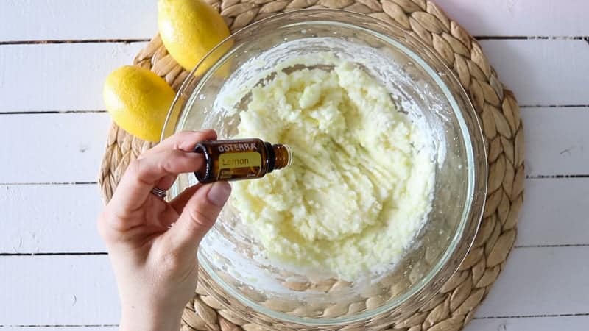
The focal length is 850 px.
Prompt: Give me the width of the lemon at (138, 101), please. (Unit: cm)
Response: Around 6.5 cm, I'd say.

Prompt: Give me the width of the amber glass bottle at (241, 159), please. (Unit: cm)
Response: Around 2.6 cm, I'd say.

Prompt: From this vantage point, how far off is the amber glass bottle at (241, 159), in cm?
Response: It's 54.0 cm away.

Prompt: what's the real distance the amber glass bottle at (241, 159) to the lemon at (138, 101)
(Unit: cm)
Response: It comes to 16.6 cm.

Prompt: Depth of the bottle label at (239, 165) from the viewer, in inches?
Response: 21.2 in or so.

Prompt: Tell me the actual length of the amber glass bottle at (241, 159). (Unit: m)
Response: It measures roughly 0.063 m.

